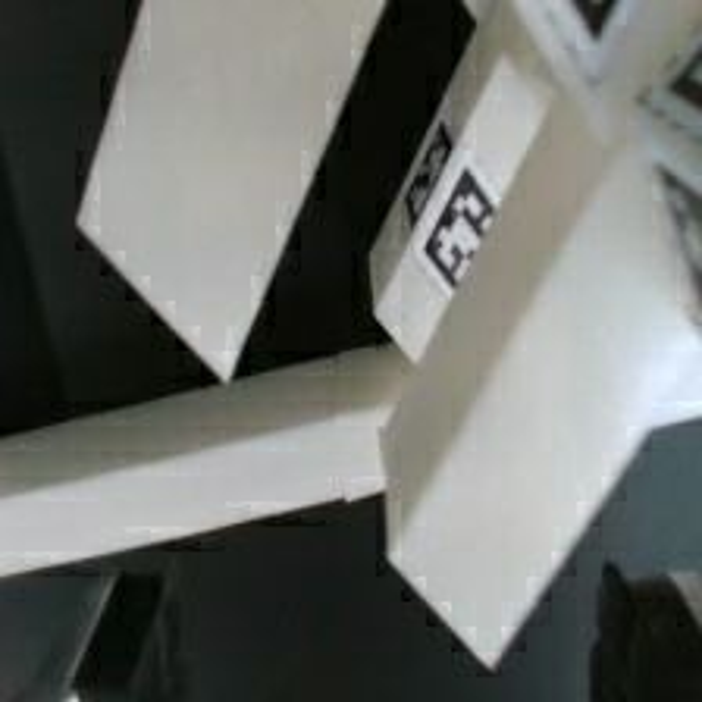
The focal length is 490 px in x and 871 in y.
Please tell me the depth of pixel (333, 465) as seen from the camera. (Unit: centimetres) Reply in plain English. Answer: Along the camera's viewing axis, pixel (333, 465) is 18.6 centimetres out.
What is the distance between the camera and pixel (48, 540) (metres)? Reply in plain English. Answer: The depth of pixel (48, 540) is 0.192 metres.
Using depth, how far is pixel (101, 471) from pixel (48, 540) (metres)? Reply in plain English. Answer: Pixel (101, 471) and pixel (48, 540) are 0.027 metres apart.
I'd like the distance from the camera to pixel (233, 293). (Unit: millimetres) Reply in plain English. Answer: In camera coordinates, pixel (233, 293) has a depth of 91 millimetres.
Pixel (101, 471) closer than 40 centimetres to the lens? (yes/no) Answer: yes
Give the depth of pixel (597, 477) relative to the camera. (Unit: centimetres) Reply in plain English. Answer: Seen from the camera, pixel (597, 477) lies at a depth of 9.8 centimetres.
